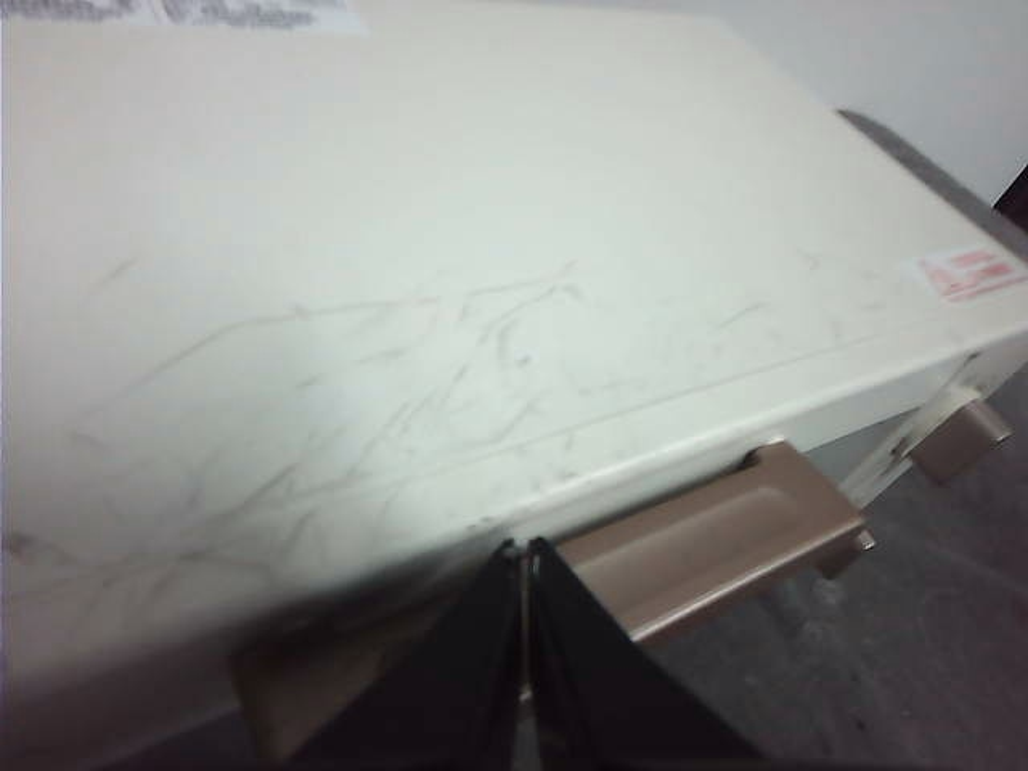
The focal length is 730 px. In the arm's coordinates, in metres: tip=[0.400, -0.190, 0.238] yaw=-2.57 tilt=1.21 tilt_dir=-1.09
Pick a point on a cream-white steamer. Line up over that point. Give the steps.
Cream-white steamer: at (420, 289)
Where the gripper would land: (531, 563)
Offset right in the image ≈ -0.027 m
Offset up in the image ≈ 0.062 m
Image right, in the arm's axes = (cos(yaw), sin(yaw)) = (cos(-2.57), sin(-2.57)) = (-0.841, -0.541)
Image up, in the arm's axes = (-sin(yaw), cos(yaw)) = (0.541, -0.841)
Move = offset right · image right + offset up · image up = -0.027 · (-0.841, -0.541) + 0.062 · (0.541, -0.841) = (0.056, -0.038) m
Target = tip + move = (0.400, -0.190) + (0.056, -0.038) = (0.456, -0.228) m
Distance to move = √(0.056² + (-0.038)²) = 0.068 m
Lined up before the move (within 0.02 m)? 0.068 ≥ 0.02, so no
